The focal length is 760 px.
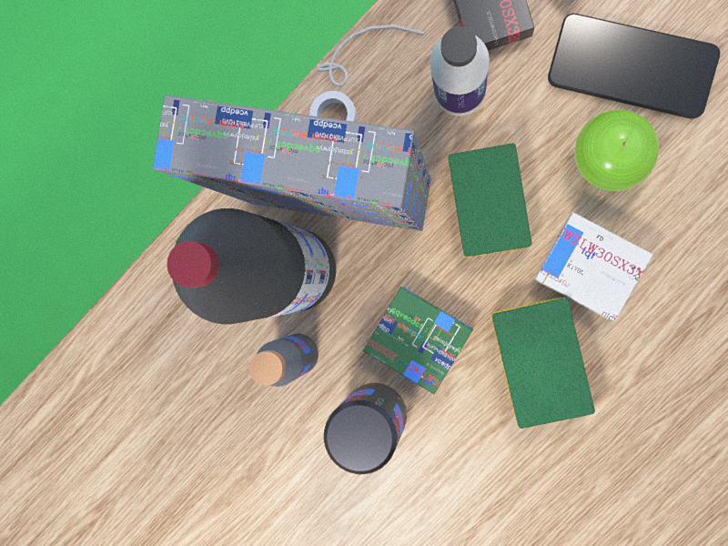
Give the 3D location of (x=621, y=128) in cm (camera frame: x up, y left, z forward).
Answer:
(13.2, -23.6, 69.2)

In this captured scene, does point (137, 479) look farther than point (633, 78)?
Yes

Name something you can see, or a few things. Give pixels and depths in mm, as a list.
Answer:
- box (418, 339): 757 mm
- can (366, 429): 668 mm
- sponge (542, 362): 733 mm

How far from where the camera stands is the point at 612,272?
0.732 m

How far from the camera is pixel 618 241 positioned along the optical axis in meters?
0.732

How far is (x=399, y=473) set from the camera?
785 mm

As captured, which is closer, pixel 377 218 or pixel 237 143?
pixel 237 143

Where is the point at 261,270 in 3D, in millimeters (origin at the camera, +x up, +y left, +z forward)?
(2, 74, 547)

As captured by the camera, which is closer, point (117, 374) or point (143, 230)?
point (117, 374)

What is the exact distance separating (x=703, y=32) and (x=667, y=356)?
323 millimetres

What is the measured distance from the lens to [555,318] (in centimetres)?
73.2

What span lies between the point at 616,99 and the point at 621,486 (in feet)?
1.265

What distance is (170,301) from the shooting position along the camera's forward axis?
820 millimetres

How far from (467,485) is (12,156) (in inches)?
46.32

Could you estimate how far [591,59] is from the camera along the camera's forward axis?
755 mm

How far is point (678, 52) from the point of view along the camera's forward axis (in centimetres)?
74.4

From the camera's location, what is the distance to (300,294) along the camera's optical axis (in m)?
0.655

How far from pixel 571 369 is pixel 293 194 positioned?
0.336 meters
